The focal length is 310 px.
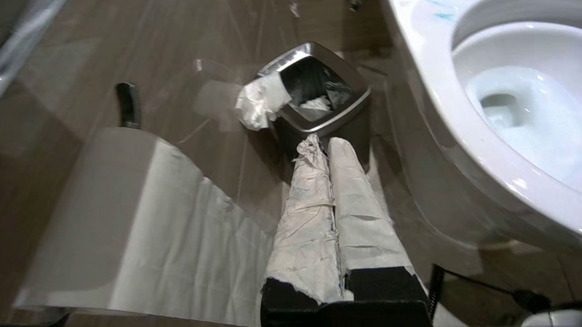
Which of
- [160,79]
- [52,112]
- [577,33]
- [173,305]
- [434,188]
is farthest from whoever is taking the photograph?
[434,188]

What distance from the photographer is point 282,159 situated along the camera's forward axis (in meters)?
0.899

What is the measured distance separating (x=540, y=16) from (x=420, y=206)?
435 millimetres

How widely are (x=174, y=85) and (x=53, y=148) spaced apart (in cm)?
17.7

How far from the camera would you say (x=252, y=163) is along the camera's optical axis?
2.154ft

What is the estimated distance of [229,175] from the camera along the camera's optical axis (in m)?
0.525

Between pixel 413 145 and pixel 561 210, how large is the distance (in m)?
0.433

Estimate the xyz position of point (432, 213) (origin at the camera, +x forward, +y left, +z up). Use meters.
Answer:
(0.690, -0.326, -0.116)

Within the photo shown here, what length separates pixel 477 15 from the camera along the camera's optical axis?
1.601 feet

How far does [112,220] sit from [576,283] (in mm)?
818

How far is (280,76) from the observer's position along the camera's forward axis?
0.674m

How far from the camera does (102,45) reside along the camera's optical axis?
0.272 meters

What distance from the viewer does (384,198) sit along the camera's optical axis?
30.63 inches

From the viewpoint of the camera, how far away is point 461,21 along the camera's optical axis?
47.2 centimetres

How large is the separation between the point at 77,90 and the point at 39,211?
9.9 cm

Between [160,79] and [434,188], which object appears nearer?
[160,79]

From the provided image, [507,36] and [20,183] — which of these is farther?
[507,36]

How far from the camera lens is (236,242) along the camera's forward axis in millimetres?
273

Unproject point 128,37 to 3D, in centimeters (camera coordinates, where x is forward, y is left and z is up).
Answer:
(30.3, 16.0, 12.4)

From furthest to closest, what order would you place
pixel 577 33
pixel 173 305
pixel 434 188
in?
pixel 434 188, pixel 577 33, pixel 173 305

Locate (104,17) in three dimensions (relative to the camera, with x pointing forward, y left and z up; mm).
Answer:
(274, 166, 130)

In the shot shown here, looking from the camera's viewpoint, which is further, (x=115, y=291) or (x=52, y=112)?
(x=52, y=112)

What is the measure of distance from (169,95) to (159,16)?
91 mm
